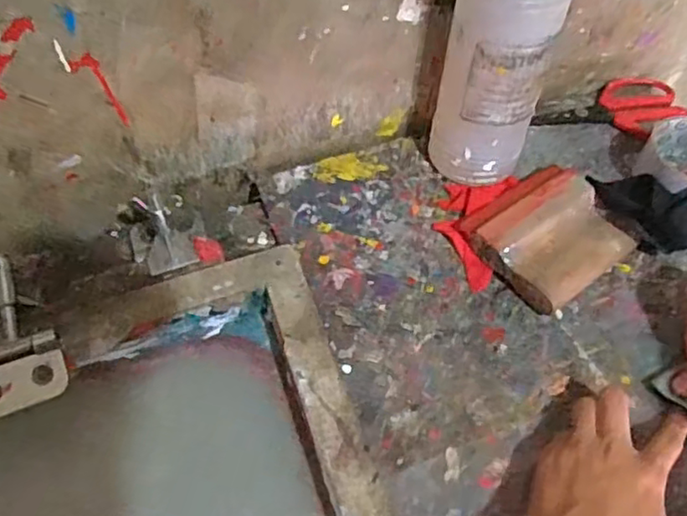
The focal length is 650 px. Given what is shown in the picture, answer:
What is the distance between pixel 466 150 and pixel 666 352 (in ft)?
0.732

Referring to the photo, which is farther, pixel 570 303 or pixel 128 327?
pixel 570 303

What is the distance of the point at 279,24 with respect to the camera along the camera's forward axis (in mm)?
475

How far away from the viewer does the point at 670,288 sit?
20.82 inches

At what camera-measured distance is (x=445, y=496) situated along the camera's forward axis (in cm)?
43.5

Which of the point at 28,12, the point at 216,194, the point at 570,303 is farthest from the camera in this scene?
the point at 216,194

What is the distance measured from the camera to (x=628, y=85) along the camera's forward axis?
26.01 inches

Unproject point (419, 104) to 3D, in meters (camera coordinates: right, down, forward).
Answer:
(0.071, -0.143, 0.592)

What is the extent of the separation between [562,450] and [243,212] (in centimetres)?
32.2

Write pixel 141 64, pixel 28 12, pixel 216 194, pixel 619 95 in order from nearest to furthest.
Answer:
pixel 28 12 < pixel 141 64 < pixel 216 194 < pixel 619 95

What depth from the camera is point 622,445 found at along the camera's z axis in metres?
0.414

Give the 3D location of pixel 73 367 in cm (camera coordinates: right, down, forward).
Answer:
(-19.1, 7.6, 46.9)

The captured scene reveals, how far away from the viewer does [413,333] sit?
0.502 meters

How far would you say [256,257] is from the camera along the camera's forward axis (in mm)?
496

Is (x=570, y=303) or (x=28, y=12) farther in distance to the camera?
(x=570, y=303)

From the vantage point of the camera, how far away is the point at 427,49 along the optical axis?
548 millimetres

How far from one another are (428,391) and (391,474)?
0.218ft

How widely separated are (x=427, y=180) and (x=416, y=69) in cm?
10.0

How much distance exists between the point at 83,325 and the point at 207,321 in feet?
0.283

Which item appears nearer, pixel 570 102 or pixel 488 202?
pixel 488 202

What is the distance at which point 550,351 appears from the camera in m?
0.499

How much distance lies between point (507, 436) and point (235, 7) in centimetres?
35.7

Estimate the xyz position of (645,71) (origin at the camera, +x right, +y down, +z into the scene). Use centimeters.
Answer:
(31.9, -19.7, 66.5)
